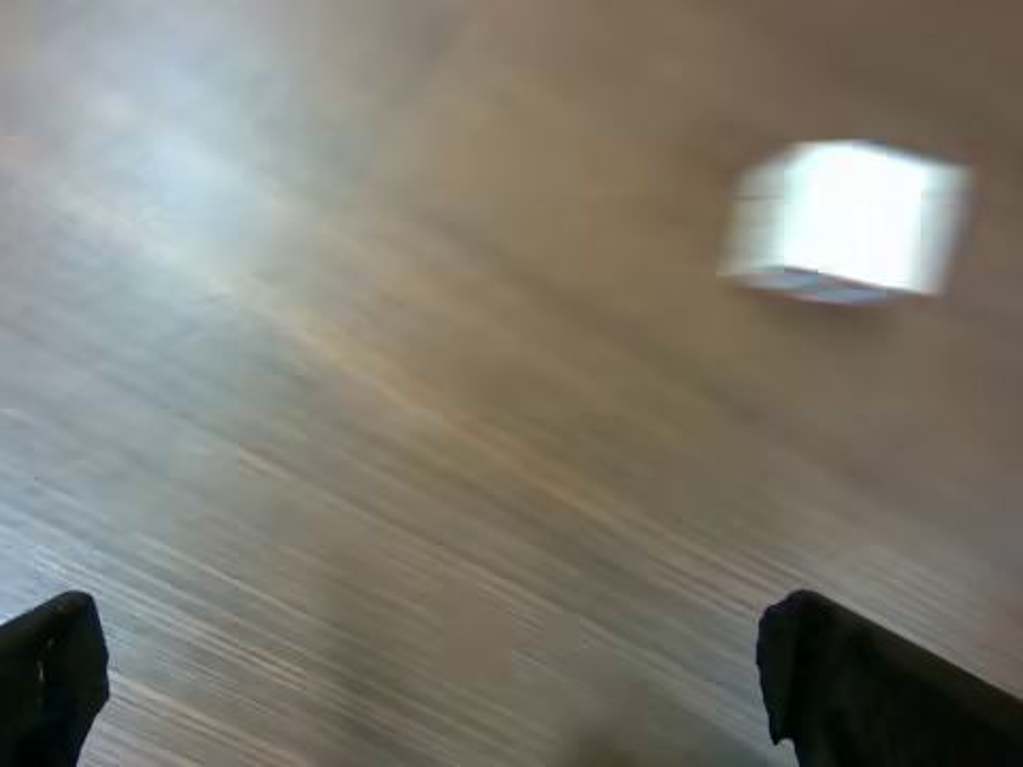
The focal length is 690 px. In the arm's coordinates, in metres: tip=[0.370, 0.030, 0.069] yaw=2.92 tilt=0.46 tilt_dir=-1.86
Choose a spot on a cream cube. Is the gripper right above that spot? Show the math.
Cream cube: pixel (853, 205)
Where the gripper would land: (431, 517)
Error right in the image: about 0.093 m
Error up in the image: about 0.075 m
Image right, in the arm's axes = (cos(yaw), sin(yaw)) = (cos(2.92), sin(2.92)) = (-0.976, 0.220)
Image up, in the arm's axes = (-sin(yaw), cos(yaw)) = (-0.220, -0.976)
Move = error right * image right + error up * image up = 0.093 * (-0.976, 0.220) + 0.075 * (-0.220, -0.976) = (-0.107, -0.053) m
Target = tip + move = (0.370, 0.030) + (-0.107, -0.053) = (0.263, -0.023) m
Length of the move = sqrt((-0.107)^2 + (-0.053)^2) = 0.119 m
Lined up (within 0.02 m)? 0.119 >= 0.02, so no
